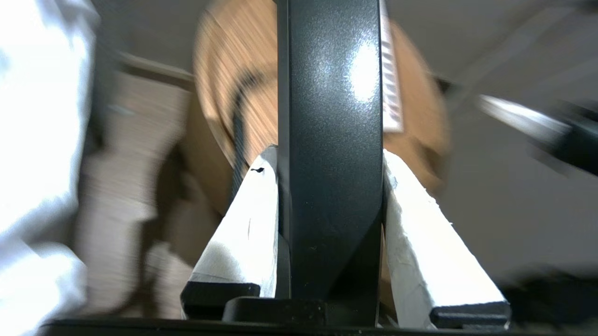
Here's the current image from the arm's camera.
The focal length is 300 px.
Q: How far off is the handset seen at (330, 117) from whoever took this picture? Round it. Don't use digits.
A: Nine centimetres
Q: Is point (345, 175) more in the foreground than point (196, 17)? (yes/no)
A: Yes
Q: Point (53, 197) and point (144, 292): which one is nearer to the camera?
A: Point (53, 197)
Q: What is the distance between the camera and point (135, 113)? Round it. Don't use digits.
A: Ninety centimetres
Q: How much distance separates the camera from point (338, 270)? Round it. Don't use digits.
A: Nine centimetres
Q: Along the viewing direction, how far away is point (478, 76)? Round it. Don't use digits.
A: Ninety-two centimetres
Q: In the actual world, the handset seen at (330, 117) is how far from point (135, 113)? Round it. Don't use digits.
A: Ninety-six centimetres
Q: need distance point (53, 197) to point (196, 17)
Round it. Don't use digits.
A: Sixty-three centimetres
